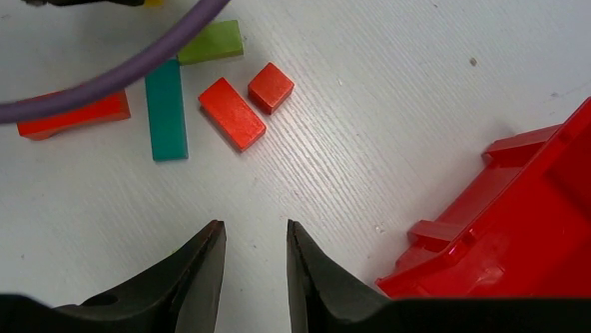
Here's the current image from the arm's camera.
In which direction and by how much should the end effector translate sideways to align with the red block seen at (222,101)? Tell me briefly.
31 millimeters to the left.
how far left or right do the fingers have to go to be in line with the small red cube seen at (270,88)
Reply in plain English.
For the small red cube seen at (270,88): 4 millimeters to the right.
Estimate how far the red plastic bin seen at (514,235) sits to the left or right of the gripper tips. Tell me briefly.
Maybe 203 millimeters to the right.
To grab the teal bar seen at (166,113), do I steer left or right? Tell me briefly.
Easy: left.
